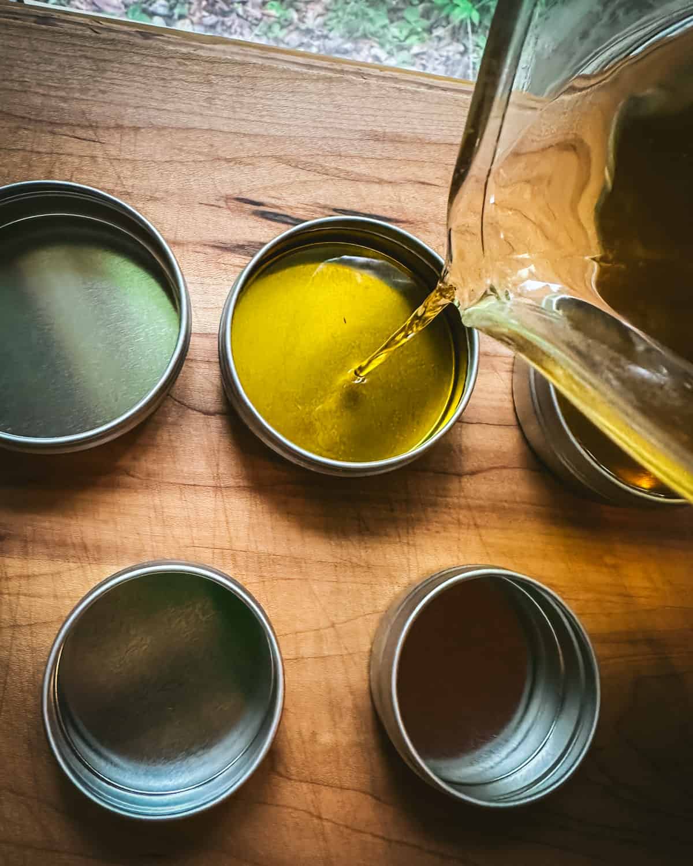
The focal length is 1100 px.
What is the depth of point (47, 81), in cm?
28.6
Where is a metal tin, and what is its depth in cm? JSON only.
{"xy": [388, 247], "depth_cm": 29.5}
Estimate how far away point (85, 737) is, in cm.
27.1
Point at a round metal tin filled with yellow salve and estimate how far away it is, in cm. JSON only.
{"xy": [334, 333], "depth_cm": 29.1}
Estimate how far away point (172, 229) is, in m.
0.287
